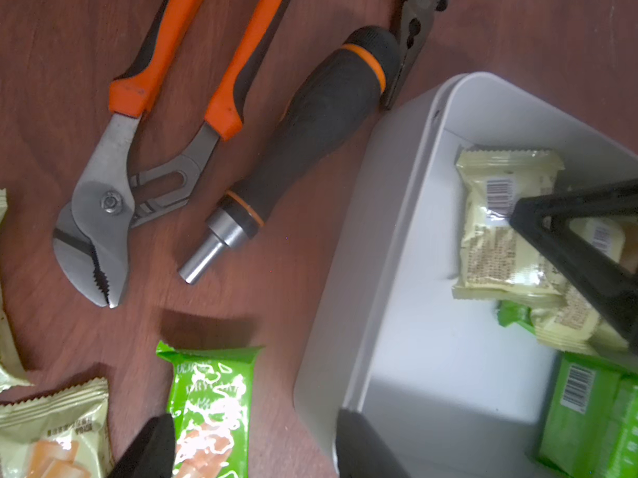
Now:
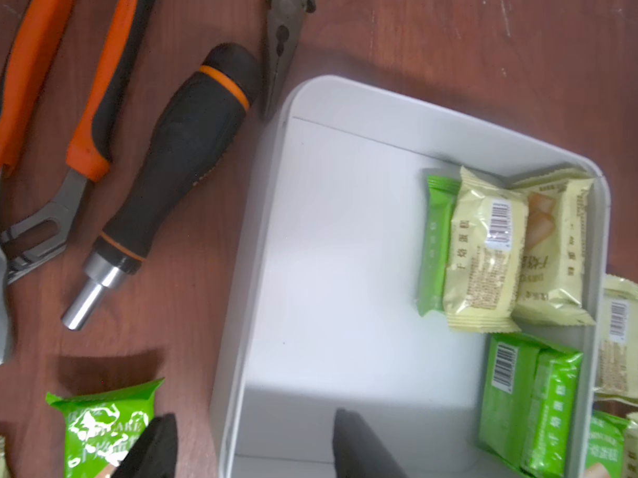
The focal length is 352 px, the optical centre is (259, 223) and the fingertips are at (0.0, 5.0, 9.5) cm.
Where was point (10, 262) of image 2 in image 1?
[137, 207]
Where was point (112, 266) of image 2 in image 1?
[237, 226]
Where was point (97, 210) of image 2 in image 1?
[216, 170]
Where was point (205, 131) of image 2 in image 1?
[346, 108]
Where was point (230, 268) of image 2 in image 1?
[331, 249]
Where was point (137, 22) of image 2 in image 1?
out of view
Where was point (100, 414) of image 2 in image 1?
[205, 370]
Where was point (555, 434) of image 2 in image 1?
[630, 458]
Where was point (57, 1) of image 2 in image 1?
out of view
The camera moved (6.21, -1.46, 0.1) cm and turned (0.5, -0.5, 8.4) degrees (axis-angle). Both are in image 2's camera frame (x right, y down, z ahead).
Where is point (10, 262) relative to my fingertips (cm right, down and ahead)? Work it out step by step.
In image 1: (137, 207)
Lens distortion: small
Corrected for the turn = (137, 207) rotated by (-0.5, 0.5, -8.4) degrees = (140, 228)
Parallax in x = 140 - 10 = 130 px
Pixels from centre = 140 - 259 = -119 px
Depth = (focal length * move right - pixels from centre * move ahead) / parallax = (352 * 6.21 - (-119) * 0.1) / 130 = (2185.92 - (-11.9)) / 130 = 2197.82 / 130 = 16.9 cm
Right of the camera ~ -12.0 cm
Down from the camera ~ 1.7 cm
Offset = (right, down, depth) - fingertips = (-12.0, 1.7, 16.9) - (0.0, 5.0, 9.5) = (-12.0, -3.3, 7.4) cm
Between the fingers? no
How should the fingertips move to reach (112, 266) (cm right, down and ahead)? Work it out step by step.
In image 1: (237, 226)
Lens distortion: small
Corrected for the turn = (237, 226) rotated by (-0.5, 0.5, -8.4) degrees = (241, 232)
Parallax in x = 241 - 112 = 129 px
Pixels from centre = 241 - 259 = -18 px
Depth = (focal length * move right - pixels from centre * move ahead) / parallax = (352 * 6.21 - (-18) * 0.1) / 129 = (2185.92 - (-1.8)) / 129 = 2187.72 / 129 = 17.0 cm
Right of the camera ~ -7.1 cm
Down from the camera ~ 1.9 cm
Offset = (right, down, depth) - fingertips = (-7.1, 1.9, 17.0) - (0.0, 5.0, 9.5) = (-7.1, -3.1, 7.5) cm
Between the fingers? no
